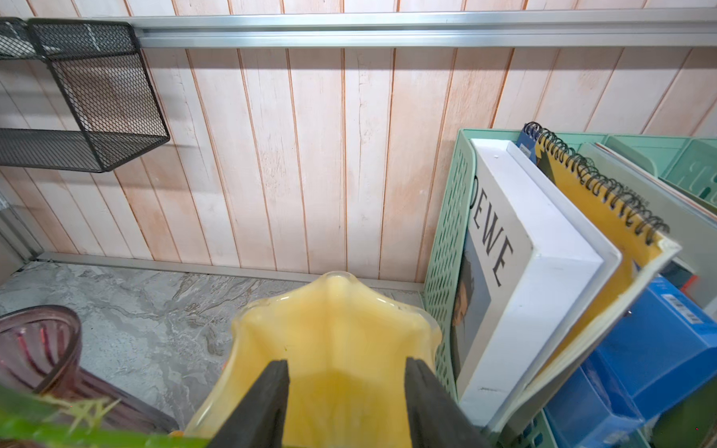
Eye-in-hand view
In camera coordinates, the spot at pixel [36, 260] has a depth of 21.3 in.
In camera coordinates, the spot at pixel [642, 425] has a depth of 7.8 in.
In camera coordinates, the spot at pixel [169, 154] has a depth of 17.6 in.
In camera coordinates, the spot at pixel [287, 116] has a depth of 15.4 in.
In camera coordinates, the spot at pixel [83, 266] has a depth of 21.0 in.
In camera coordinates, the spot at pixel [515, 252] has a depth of 7.4 in.
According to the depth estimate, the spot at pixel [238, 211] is 19.4 in from the camera.
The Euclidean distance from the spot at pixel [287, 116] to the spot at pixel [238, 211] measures 8.0 in.
